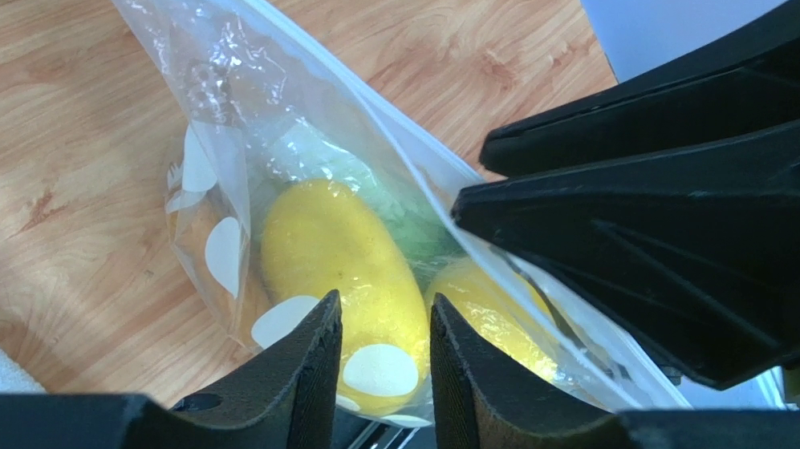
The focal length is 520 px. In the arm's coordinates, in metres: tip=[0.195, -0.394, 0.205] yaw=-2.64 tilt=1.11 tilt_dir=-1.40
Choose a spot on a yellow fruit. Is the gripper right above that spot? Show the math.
Yellow fruit: at (329, 249)
Going straight down, the gripper lands at: (212, 307)
Gap right in the image ≈ 0.002 m
Gap up in the image ≈ 0.021 m
Image right, in the arm's axes = (cos(yaw), sin(yaw)) = (cos(-2.64), sin(-2.64)) = (-0.877, -0.481)
Image up, in the arm's axes = (-sin(yaw), cos(yaw)) = (0.481, -0.877)
Move = gap right × image right + gap up × image up = 0.002 × (-0.877, -0.481) + 0.021 × (0.481, -0.877) = (0.008, -0.019) m
Goal = tip + move = (0.195, -0.394) + (0.008, -0.019) = (0.203, -0.413) m
Length of the move = √(0.008² + (-0.019)²) = 0.021 m
Lined up (within 0.02 m)? 0.021 ≥ 0.02, so no
